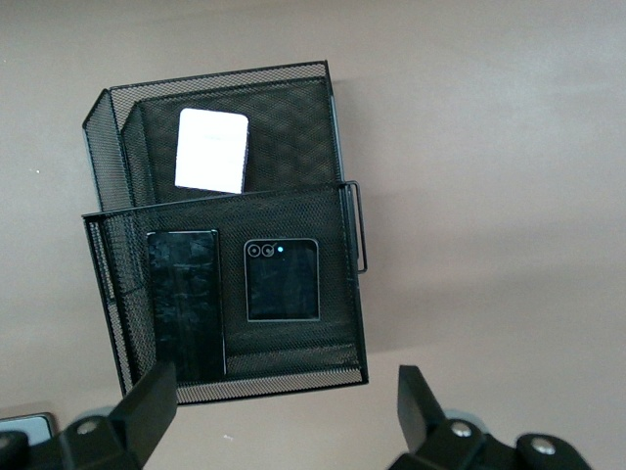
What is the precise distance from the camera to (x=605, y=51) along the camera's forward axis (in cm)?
46.9

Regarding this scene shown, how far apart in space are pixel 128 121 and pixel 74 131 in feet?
0.329

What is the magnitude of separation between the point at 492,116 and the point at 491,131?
1.9 centimetres

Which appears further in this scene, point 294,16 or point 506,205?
point 506,205

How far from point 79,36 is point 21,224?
0.257m

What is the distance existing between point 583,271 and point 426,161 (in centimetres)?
26.4

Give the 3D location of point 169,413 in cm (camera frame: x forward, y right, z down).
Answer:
(14.5, -5.6, 6.8)

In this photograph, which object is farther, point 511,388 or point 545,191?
point 511,388

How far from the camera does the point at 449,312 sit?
51.8cm

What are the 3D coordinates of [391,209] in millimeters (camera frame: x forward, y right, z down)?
(497, 100, -36)

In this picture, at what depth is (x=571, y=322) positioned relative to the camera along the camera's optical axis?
52.0 centimetres

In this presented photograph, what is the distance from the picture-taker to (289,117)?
0.480 metres

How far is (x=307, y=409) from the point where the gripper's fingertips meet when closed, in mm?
419

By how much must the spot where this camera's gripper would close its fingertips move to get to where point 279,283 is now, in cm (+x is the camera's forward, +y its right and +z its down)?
(20.4, -2.4, -1.4)

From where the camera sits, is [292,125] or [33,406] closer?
[292,125]

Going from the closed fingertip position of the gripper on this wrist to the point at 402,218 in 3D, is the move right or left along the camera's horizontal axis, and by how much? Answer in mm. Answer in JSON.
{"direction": "right", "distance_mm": 125}

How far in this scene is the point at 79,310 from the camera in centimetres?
52.0

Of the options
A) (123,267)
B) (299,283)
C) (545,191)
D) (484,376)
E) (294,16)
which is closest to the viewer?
(299,283)

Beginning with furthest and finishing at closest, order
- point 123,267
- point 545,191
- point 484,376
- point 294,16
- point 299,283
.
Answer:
point 484,376 > point 545,191 > point 294,16 > point 123,267 > point 299,283

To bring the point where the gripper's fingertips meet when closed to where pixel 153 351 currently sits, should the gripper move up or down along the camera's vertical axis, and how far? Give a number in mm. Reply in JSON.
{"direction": "down", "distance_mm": 69}

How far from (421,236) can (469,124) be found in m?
0.155

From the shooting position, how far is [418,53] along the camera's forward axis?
469mm

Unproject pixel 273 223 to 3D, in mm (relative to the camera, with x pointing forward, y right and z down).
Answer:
(371, -41, -13)

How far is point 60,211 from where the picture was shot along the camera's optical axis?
1.641 feet

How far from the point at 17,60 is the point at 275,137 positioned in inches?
13.28

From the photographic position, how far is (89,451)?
0.096m

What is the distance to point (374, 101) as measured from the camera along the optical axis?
0.478 metres
